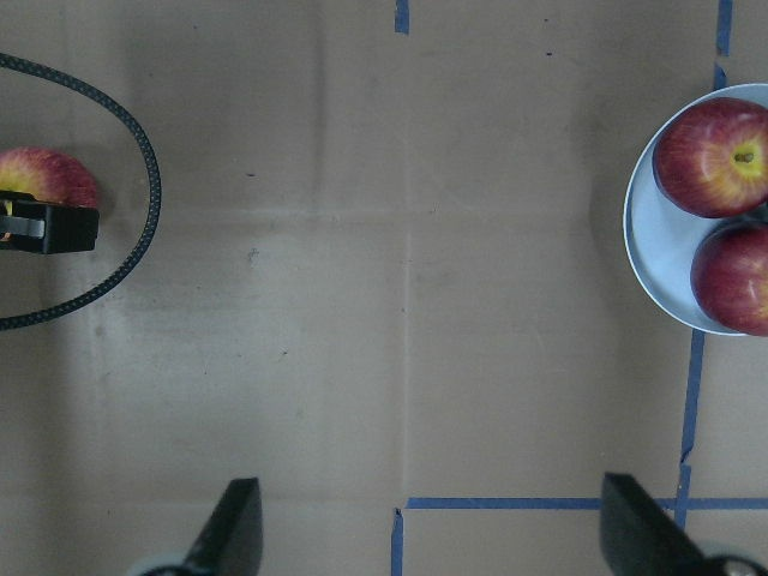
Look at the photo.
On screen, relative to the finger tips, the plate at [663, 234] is higher.
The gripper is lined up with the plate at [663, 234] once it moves 19 centimeters to the right and 7 centimeters up.
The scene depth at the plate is 42 centimeters.
